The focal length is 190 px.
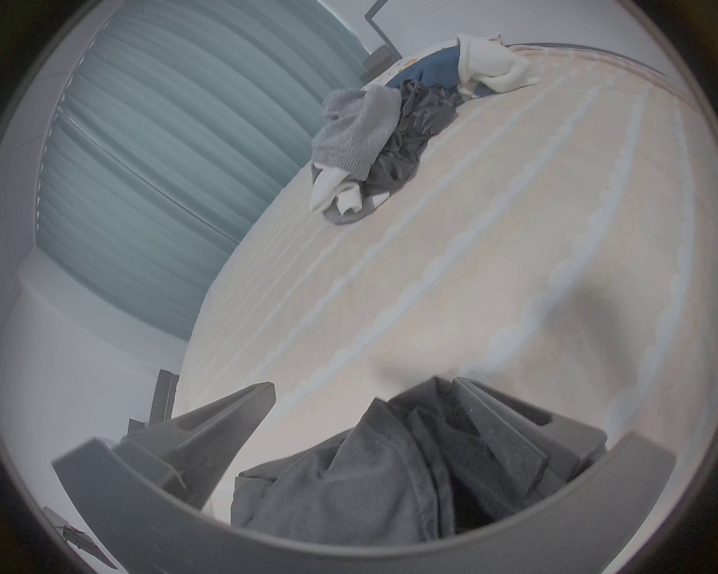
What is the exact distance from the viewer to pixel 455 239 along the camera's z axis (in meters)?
0.15

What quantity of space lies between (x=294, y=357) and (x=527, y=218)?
0.863ft

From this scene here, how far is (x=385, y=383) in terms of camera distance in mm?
132

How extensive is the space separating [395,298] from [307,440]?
0.502ft

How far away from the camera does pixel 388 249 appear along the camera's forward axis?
0.644ft

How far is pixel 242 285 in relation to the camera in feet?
1.72

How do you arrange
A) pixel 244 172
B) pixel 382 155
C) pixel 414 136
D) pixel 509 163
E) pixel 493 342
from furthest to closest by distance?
pixel 244 172 > pixel 414 136 > pixel 382 155 > pixel 509 163 > pixel 493 342

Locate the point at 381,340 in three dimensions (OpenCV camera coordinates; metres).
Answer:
(0.018, 0.043, 0.152)

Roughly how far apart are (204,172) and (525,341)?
171.6cm

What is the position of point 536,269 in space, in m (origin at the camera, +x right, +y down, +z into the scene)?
(0.115, -0.012, 0.099)

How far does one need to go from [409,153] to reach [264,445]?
1.376 ft

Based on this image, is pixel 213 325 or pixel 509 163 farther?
pixel 213 325

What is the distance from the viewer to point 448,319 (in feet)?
0.41

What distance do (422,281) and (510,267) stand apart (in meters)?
0.07

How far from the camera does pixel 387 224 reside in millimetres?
217

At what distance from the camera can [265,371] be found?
0.24 metres

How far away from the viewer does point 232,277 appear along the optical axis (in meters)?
0.73

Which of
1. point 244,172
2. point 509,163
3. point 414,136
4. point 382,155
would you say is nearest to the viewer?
point 509,163

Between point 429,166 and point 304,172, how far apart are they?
76.4 centimetres

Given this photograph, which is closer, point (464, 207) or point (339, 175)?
point (464, 207)

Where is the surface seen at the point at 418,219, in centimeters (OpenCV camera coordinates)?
(6.1, -6.9, 18.9)

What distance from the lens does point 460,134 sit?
213 mm

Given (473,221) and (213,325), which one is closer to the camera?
(473,221)
